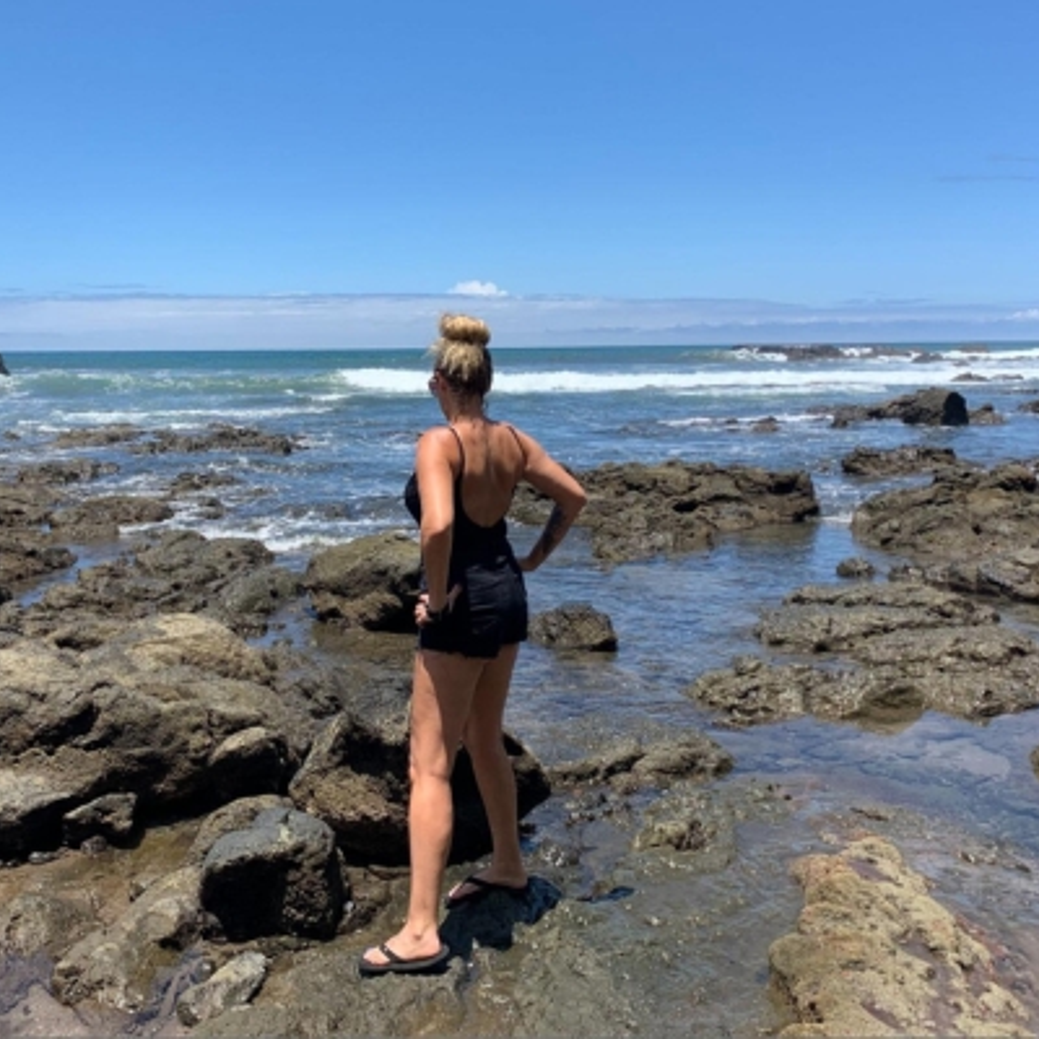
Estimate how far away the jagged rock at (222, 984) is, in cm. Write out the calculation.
Edge pixels: (179, 1020), (269, 959)
Physical span ≈ 42.8 cm
Span in pixels = √((269 − 179)² + (1020 − 959)²) = 109 px
Focal length ≈ 1040 px
Distance from the camera = focal length × physical span ÷ span in pixels = 1040 × 42.8 ÷ 109 = 408.4 cm
